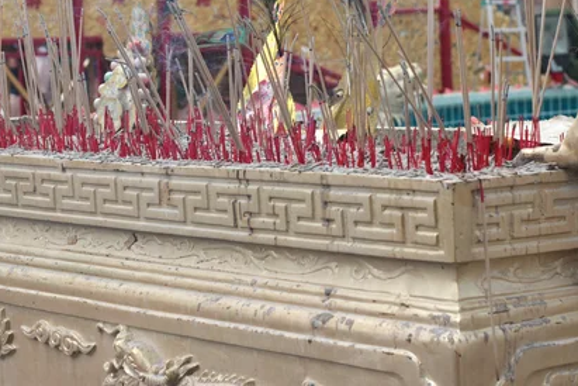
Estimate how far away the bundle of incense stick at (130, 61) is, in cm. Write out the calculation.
Opposite edges: (139, 6), (100, 129)
Actual size ≈ 33.0 cm
Size in the image = √((139 - 100)² + (129 - 6)²) = 129 px
Focal length ≈ 1260 px
Distance = focal length · actual size / size in the image = 1260 · 33.0 / 129 = 322.3 cm
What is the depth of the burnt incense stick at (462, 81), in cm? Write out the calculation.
Opposite edges: (457, 10), (469, 150)
Actual size ≈ 29.0 cm
Size in the image = √((469 - 457)² + (150 - 10)²) = 141 px
Distance = focal length · actual size / size in the image = 1260 · 29.0 / 141 = 259.1 cm
